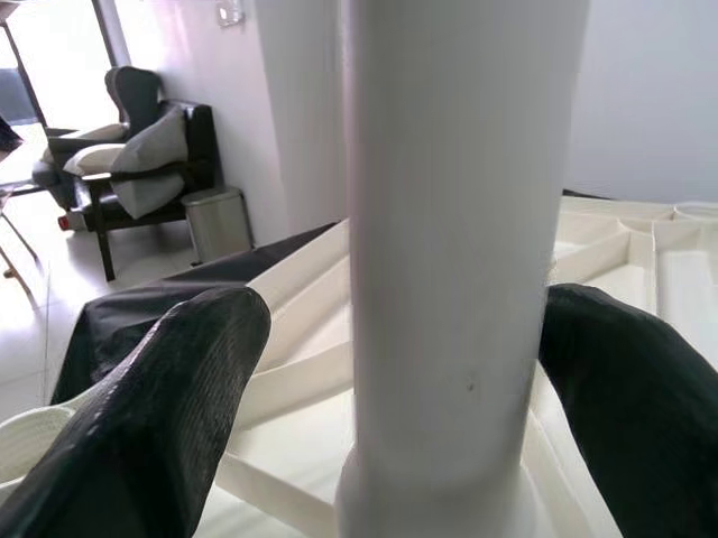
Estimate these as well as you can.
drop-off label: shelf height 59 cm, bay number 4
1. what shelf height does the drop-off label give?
the label gives a shelf height of 59 cm.
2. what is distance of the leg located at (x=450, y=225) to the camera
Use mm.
Approximately 59 millimeters.
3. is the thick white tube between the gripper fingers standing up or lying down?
standing upright
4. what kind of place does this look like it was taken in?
it's a bright indoor room with white walls and a light tiled floor.
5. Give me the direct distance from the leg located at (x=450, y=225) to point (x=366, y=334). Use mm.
Approximately 23 millimeters.
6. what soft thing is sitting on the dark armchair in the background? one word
cushion
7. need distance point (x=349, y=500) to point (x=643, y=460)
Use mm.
Approximately 50 millimeters.
